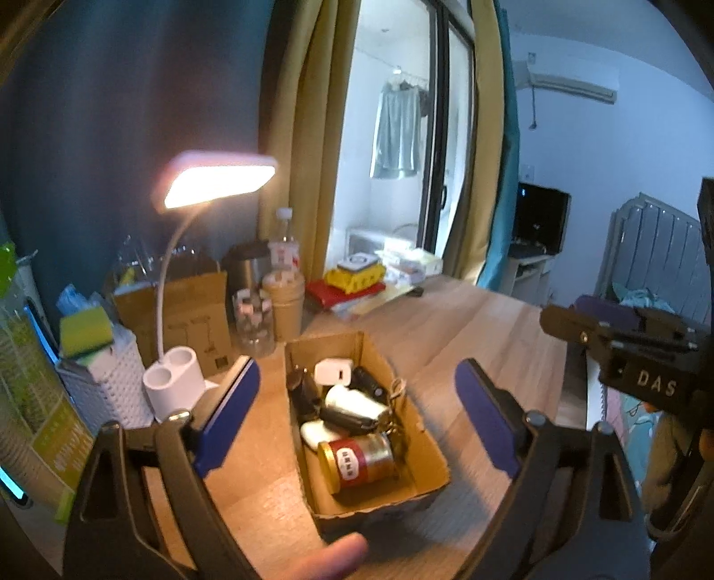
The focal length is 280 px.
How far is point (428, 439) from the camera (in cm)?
22.7
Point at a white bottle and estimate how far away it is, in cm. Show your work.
Position in the image: (284, 246)
Endpoints: (282, 207), (284, 269)
Size in pixels = √((284 - 282)² + (269 - 207)²) = 62 px
True size ≈ 12.0 cm
Distance = focal length · true size / size in pixels = 280 · 12.0 / 62 = 54.2 cm
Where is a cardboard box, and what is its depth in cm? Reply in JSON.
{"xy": [422, 478], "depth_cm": 22.6}
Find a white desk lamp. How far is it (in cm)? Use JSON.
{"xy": [197, 178], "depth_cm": 14.7}
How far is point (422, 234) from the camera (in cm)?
129.8
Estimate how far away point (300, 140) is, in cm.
49.0
